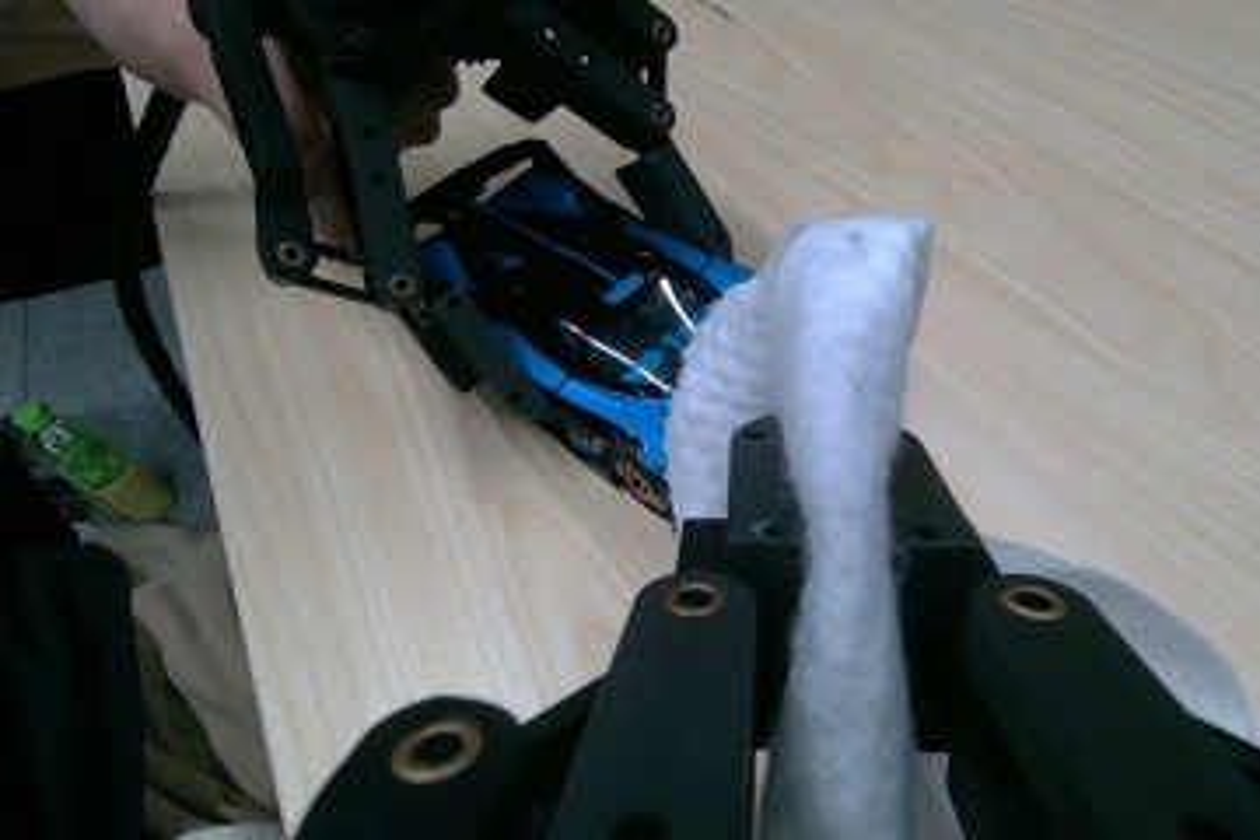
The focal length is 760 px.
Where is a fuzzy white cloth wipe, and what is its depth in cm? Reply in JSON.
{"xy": [827, 341], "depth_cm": 9.0}
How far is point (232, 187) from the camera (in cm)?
30.6
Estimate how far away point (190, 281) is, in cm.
26.8
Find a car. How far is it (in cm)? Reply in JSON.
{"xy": [596, 292], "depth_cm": 20.2}
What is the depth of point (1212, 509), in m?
0.178
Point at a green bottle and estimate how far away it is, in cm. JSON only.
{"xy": [68, 446], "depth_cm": 91.9}
